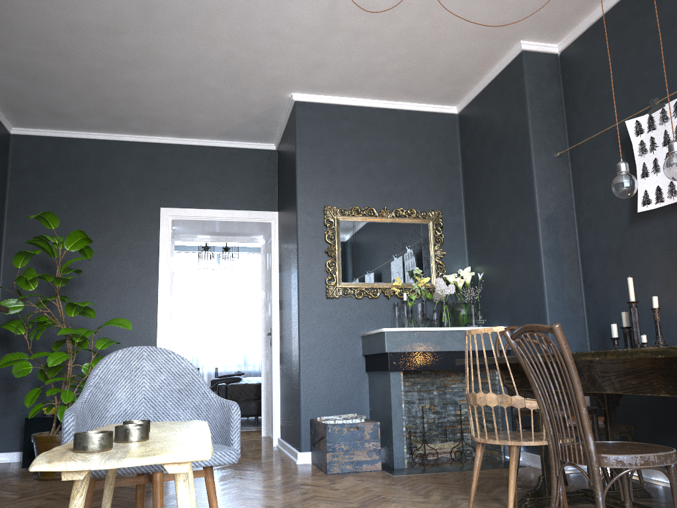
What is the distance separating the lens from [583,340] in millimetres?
3968

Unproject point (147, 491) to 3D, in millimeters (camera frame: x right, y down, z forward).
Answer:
(-1157, 1377, 3545)

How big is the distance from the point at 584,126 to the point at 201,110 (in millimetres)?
3181

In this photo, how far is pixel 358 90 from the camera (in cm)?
495

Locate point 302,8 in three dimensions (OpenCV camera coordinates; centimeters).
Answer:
(-23, -165, 381)

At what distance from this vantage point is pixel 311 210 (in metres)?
4.84

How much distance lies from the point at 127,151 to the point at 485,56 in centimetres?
344

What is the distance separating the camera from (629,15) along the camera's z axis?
3.65 metres

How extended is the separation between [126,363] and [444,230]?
3286 mm

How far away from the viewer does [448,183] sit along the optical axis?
5182 mm

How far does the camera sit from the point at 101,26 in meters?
3.94

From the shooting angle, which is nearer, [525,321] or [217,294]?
[525,321]

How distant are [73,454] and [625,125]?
366cm

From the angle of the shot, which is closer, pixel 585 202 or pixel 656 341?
pixel 656 341

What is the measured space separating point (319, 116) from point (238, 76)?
2.49 ft

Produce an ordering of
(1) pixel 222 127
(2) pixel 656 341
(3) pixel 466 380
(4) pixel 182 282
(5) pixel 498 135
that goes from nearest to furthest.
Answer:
(3) pixel 466 380, (2) pixel 656 341, (5) pixel 498 135, (1) pixel 222 127, (4) pixel 182 282

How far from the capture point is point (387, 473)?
3.91 m

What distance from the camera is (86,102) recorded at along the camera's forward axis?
5.02 metres

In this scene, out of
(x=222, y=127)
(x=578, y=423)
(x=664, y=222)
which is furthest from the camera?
(x=222, y=127)

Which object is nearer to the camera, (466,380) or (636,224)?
(466,380)

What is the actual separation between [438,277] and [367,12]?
1991 millimetres

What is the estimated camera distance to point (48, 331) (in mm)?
5248

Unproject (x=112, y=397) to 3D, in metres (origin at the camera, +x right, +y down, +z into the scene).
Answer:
(-0.90, 0.54, 2.35)
